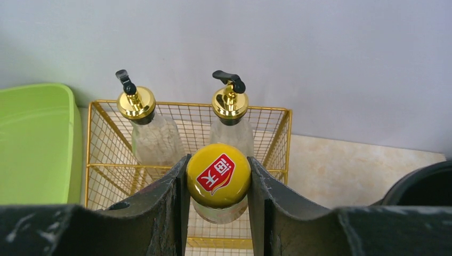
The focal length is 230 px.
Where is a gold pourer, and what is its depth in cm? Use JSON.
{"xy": [135, 102], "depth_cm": 21.2}
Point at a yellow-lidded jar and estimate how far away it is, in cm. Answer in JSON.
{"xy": [218, 169], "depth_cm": 11.0}
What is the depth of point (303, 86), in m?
0.41
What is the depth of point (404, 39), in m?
0.30
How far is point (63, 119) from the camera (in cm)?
54.7
